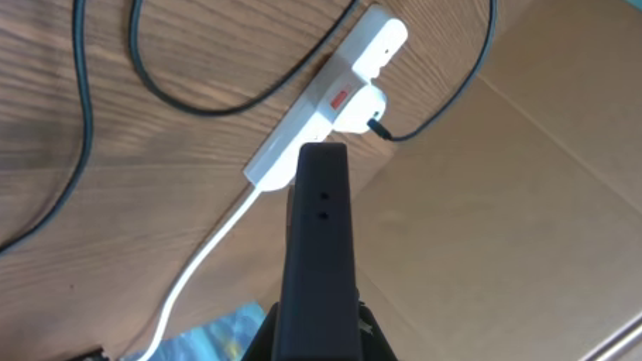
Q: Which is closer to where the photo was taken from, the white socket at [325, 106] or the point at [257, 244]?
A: the white socket at [325, 106]
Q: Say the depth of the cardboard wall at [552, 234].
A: 27.1 inches
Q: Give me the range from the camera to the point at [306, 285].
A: 3.2 inches
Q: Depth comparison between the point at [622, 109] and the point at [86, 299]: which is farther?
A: the point at [622, 109]
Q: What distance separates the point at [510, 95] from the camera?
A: 28.1 inches
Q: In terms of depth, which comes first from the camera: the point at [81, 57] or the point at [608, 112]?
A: the point at [81, 57]
